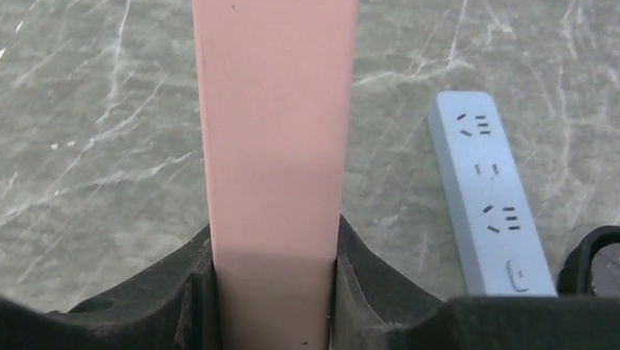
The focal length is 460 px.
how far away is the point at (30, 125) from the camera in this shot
310 mm
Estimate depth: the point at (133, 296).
79 mm
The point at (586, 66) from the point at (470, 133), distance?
169 mm
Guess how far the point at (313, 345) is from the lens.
112 mm
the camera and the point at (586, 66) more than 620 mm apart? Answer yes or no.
no
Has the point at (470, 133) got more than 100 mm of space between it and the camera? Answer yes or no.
yes
